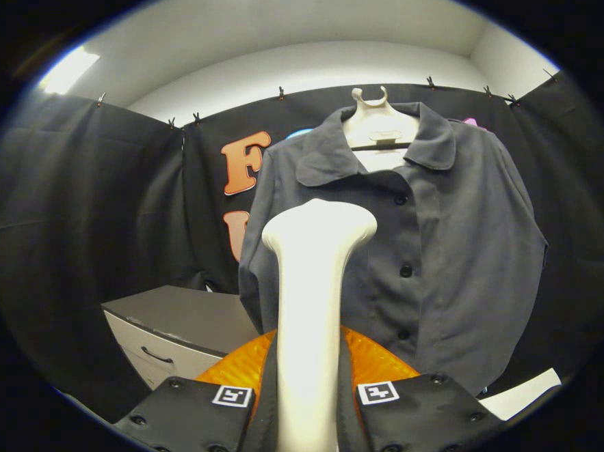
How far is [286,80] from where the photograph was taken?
112.7 centimetres

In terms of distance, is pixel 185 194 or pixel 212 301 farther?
pixel 185 194

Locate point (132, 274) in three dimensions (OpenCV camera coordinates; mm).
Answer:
(-782, 249, 759)

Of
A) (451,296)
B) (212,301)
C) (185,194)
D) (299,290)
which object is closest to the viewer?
(299,290)

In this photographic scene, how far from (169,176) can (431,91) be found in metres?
1.452

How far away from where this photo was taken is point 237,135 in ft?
3.468

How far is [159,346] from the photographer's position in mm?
324

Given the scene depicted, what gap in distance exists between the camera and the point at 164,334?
0.323 m

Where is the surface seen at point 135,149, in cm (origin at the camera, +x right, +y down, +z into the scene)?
(-80.8, -43.3, 76.9)

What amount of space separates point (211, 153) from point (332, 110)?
27.21 inches

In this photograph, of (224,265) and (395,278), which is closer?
(395,278)

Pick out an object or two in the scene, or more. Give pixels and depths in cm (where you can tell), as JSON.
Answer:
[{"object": "dark grey button-up shirt", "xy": [445, 255], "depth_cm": 21.4}, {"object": "white hanger", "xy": [374, 122]}, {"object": "grey cabinet", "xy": [175, 327], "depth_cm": 36.1}, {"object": "white garment steamer", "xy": [312, 302], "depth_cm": 11.2}, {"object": "white sheet", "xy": [523, 396]}]

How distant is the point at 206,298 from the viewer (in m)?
0.560

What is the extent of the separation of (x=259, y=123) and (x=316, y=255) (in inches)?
44.44

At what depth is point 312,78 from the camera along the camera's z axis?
3.606 ft

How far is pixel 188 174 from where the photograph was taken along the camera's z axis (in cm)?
110.2

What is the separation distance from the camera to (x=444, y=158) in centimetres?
22.6

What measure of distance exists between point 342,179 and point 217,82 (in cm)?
180.8
